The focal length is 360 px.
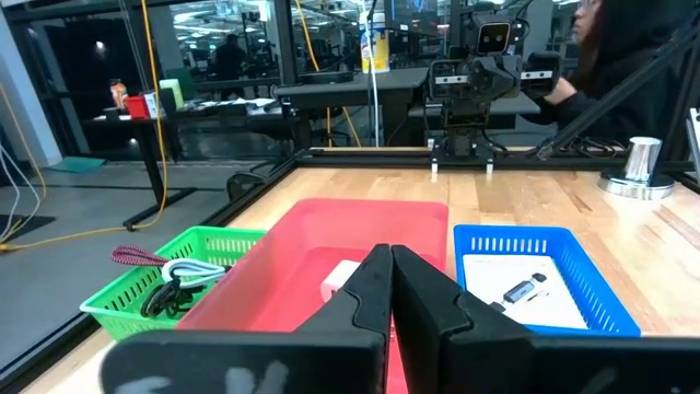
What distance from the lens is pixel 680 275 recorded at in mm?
371

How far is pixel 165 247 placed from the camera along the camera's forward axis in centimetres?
39.0

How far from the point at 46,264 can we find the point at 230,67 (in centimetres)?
232.7

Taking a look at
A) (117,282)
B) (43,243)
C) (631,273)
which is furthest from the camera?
(43,243)

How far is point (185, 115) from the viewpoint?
2.206 m

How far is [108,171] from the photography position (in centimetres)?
397.0

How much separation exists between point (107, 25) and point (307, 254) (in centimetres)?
421.4

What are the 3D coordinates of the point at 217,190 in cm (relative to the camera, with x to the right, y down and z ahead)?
(-123.1, -9.2, 319.6)

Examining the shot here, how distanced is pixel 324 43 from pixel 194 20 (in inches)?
63.78

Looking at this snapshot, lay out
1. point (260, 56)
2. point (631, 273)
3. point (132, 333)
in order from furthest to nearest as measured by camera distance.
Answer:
point (260, 56)
point (631, 273)
point (132, 333)

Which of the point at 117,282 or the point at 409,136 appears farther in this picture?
the point at 409,136

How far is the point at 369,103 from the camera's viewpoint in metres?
1.067

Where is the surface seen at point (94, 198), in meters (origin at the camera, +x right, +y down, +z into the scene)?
(-2.366, -0.023, 3.206)

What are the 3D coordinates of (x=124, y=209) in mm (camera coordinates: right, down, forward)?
(-1897, 70, 2908)

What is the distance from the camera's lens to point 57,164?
3.961 metres

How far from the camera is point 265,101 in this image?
7.398ft

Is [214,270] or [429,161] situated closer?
[214,270]

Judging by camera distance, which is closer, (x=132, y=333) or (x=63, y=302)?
(x=132, y=333)

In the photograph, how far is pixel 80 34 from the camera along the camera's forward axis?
3519 mm

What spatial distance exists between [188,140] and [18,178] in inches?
70.13

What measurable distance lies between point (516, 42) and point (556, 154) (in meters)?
0.291

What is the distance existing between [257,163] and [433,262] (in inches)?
135.73

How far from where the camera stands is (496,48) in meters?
0.525
